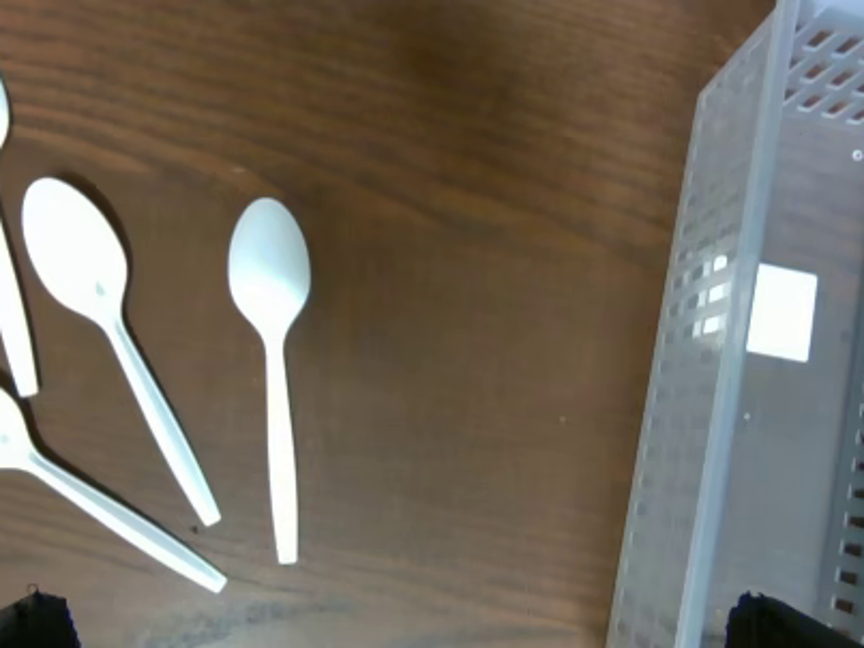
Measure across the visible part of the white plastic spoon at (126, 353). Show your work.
Actual size ≈ 17.2 cm
Endpoints: (40, 181), (212, 524)
Size in pixels = sqrt((212 - 40)^2 + (524 - 181)^2) = 384 px
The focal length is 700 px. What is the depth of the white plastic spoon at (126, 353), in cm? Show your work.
Depth = focal length * actual size / size in pixels = 700 * 17.2 / 384 = 31.4 cm
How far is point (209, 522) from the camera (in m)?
0.317
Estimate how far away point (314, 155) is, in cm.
33.2
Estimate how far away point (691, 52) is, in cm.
35.4
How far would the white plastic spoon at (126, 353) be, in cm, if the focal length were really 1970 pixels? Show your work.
Depth = focal length * actual size / size in pixels = 1970 * 17.2 / 384 = 88.2 cm
